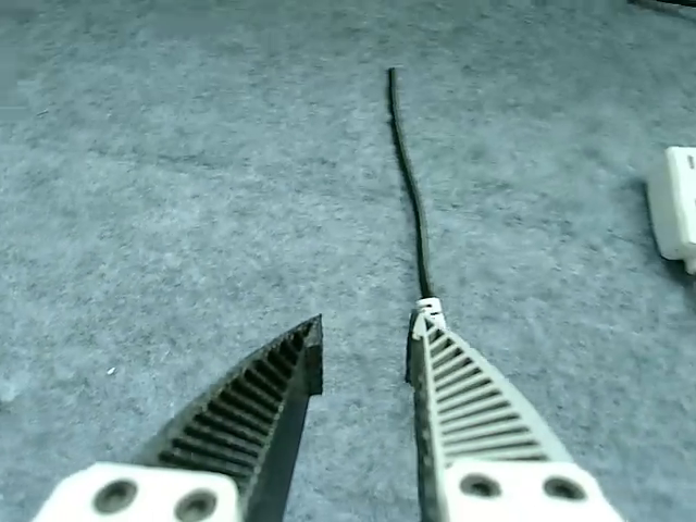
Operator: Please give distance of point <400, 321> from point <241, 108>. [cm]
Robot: about 13.1 cm
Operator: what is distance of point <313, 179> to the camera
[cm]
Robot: about 22.5 cm
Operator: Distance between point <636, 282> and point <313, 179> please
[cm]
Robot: about 14.4 cm
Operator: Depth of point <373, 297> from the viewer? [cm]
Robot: about 20.3 cm
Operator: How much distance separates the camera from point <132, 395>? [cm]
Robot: about 19.0 cm
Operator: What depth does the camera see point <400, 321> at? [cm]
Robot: about 20.0 cm
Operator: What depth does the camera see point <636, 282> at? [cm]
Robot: about 20.4 cm
